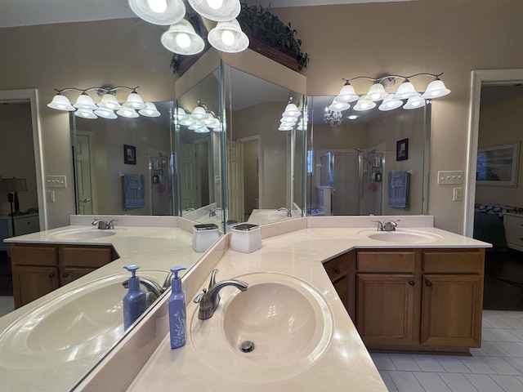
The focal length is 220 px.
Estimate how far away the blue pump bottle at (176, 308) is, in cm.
58.1
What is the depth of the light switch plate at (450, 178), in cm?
195.2
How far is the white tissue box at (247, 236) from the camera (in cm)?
135.4
